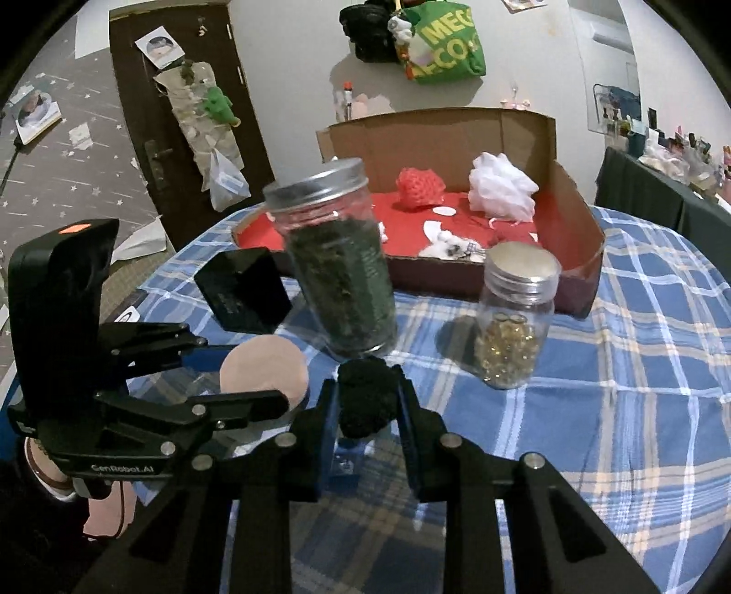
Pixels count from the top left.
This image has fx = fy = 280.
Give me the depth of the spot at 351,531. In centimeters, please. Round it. ~11 cm
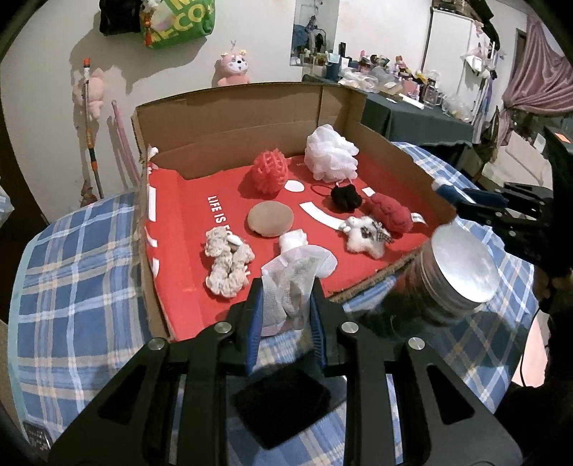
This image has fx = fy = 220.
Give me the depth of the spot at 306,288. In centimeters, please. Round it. ~11 cm
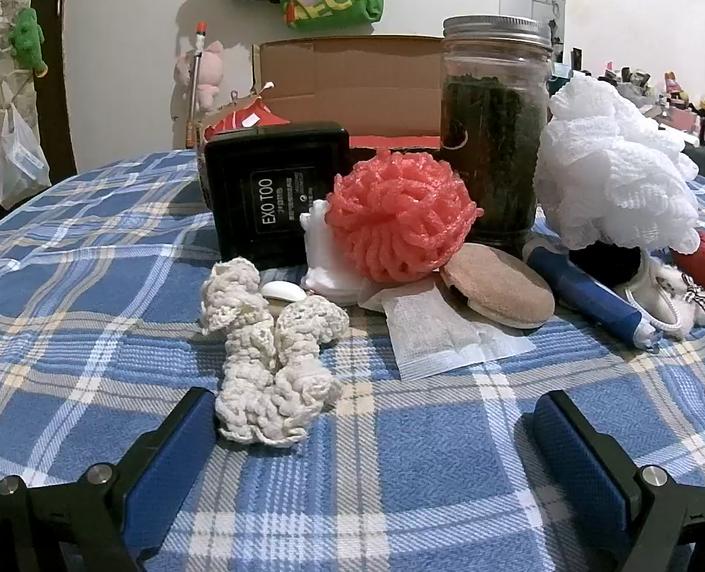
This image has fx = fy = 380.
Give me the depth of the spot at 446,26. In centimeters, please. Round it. ~15 cm
